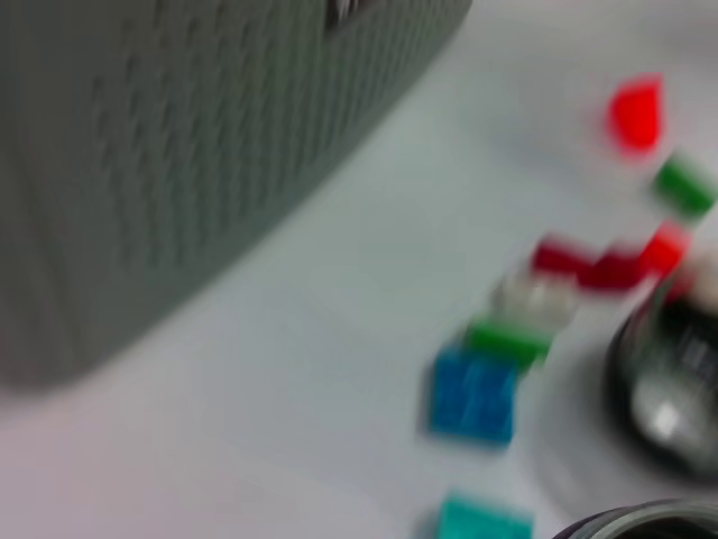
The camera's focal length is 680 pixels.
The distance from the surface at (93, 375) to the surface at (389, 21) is 0.18m.
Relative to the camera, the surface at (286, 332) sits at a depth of 0.29m.
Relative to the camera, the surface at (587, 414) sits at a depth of 0.30m.
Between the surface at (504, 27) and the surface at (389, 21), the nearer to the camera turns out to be the surface at (389, 21).
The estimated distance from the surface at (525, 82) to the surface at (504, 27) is 0.05m.
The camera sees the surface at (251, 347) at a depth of 0.29m.
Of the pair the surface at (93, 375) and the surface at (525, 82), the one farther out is the surface at (525, 82).
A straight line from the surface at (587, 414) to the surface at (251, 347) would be 0.15m long.
